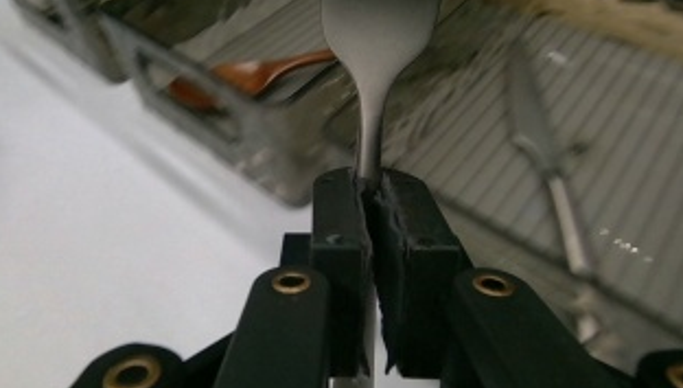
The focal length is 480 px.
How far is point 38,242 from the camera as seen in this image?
254 millimetres

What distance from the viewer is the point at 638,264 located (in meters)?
0.23

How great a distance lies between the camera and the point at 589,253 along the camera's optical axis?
23.3 cm

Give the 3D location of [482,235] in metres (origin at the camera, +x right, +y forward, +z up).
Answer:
(0.047, 0.163, -0.014)

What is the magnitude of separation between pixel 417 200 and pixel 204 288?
17.2 cm

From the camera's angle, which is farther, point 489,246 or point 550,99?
point 550,99

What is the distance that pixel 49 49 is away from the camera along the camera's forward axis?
0.36m

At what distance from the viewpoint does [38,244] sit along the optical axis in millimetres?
254

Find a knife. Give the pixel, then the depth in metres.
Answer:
[546, 165], 0.266 metres

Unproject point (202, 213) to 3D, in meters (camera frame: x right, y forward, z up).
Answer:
(-0.076, 0.258, -0.011)

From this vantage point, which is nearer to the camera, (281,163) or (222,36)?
(281,163)

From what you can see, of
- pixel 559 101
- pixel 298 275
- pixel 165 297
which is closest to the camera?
pixel 298 275

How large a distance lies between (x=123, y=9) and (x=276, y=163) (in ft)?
0.53

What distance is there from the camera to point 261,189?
26.4 cm

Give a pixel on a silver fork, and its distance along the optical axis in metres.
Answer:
(381, 7), 0.080 metres

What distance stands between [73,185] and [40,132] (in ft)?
0.20

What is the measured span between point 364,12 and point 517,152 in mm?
216

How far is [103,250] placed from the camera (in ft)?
0.81

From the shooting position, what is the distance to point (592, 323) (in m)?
0.14
